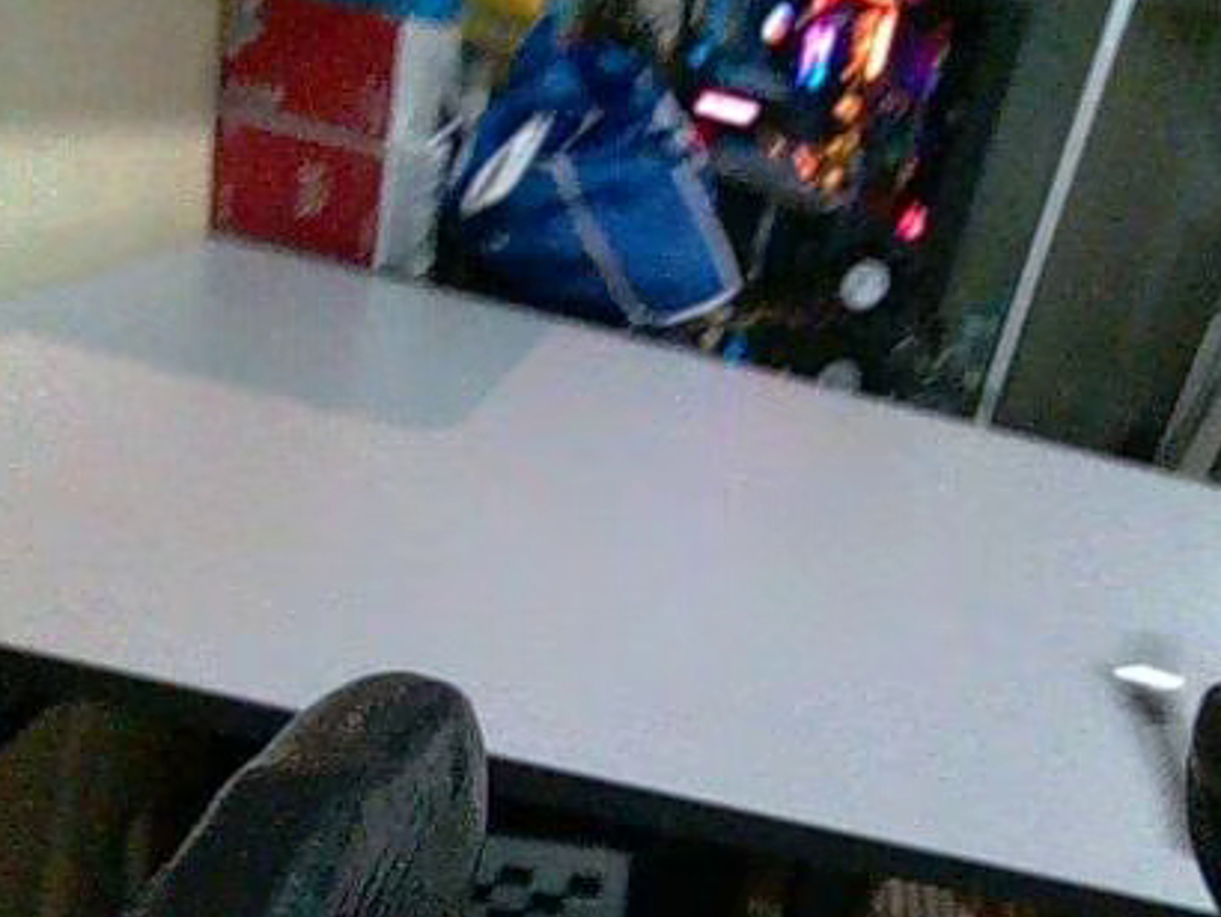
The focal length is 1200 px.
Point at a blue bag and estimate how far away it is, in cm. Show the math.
Pixel: (585, 189)
Endpoints: (477, 136), (724, 233)
Span in the image = √((724 - 477)² + (233 - 136)²) = 265 px
Actual span ≈ 23.6 cm
Depth = focal length × actual span / span in the image = 1200 × 23.6 / 265 = 106.9 cm
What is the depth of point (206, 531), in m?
0.501
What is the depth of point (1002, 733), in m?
0.508
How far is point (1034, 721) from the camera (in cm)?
52.4
